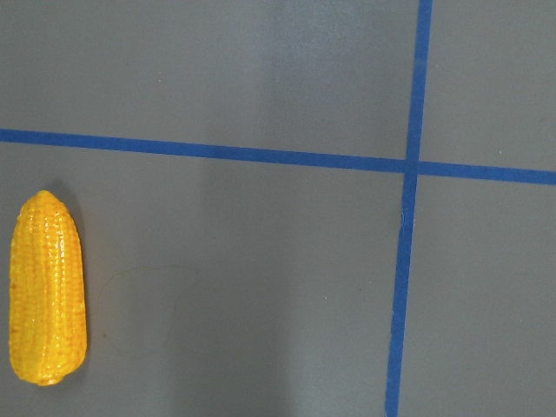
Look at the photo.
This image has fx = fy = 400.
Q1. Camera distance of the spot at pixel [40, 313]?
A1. The spot at pixel [40, 313] appears at a camera distance of 27.4 centimetres.

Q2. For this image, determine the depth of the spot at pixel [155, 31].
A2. From where the picture was taken, the spot at pixel [155, 31] is about 31.3 centimetres away.

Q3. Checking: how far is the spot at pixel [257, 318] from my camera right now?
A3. From the lens, the spot at pixel [257, 318] is about 30.7 centimetres away.

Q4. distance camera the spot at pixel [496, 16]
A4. Seen from the camera, the spot at pixel [496, 16] lies at a depth of 30.0 centimetres.

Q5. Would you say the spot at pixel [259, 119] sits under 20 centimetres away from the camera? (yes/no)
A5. no

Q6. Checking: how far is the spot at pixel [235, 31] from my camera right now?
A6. Measured from the camera, the spot at pixel [235, 31] is 31.0 centimetres away.

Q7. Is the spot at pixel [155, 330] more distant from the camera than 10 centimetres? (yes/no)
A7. yes

